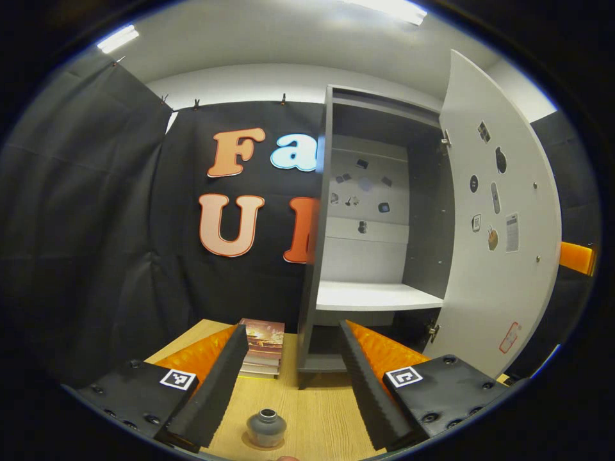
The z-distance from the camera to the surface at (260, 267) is 87.0cm.
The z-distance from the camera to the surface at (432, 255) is 53.8cm.
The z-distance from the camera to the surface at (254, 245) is 87.3cm.
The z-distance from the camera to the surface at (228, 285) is 87.6cm.
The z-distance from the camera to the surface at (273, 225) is 87.9cm.
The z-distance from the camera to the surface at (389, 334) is 60.4cm.
